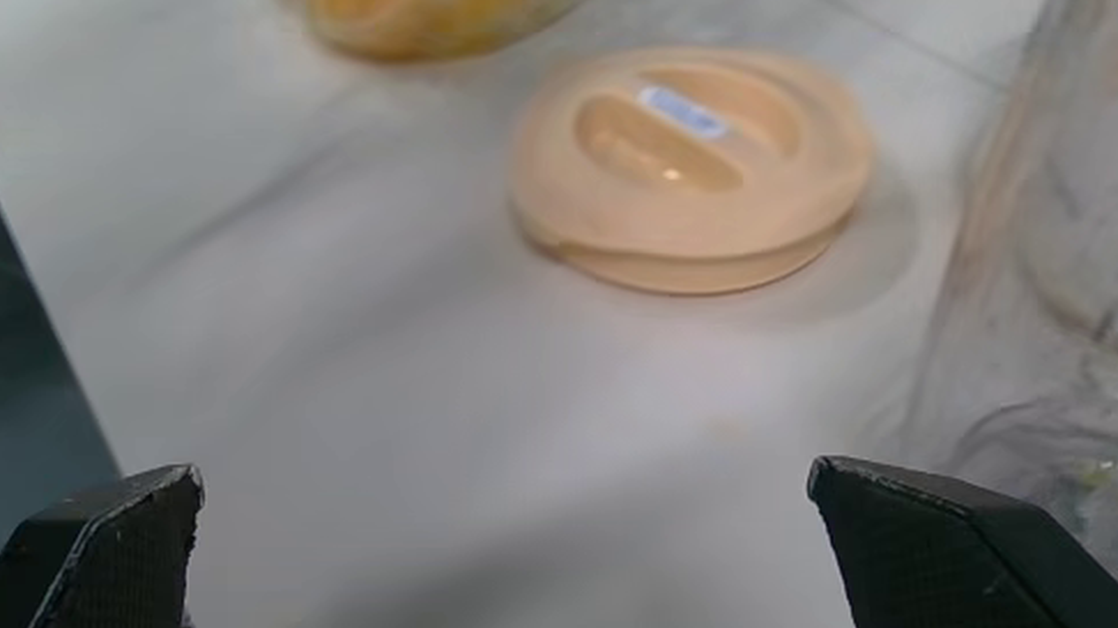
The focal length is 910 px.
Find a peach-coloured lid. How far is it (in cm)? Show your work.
Pixel: (686, 171)
Endpoints: (514, 171), (870, 171)
Span in the image = 870 - 514 = 356 px
Real span ~ 13.0 cm
Distance = focal length * real span / span in the image = 910 * 13.0 / 356 = 33.2 cm
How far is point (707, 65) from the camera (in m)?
0.36
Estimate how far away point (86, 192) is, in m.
0.40
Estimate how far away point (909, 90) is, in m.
0.39
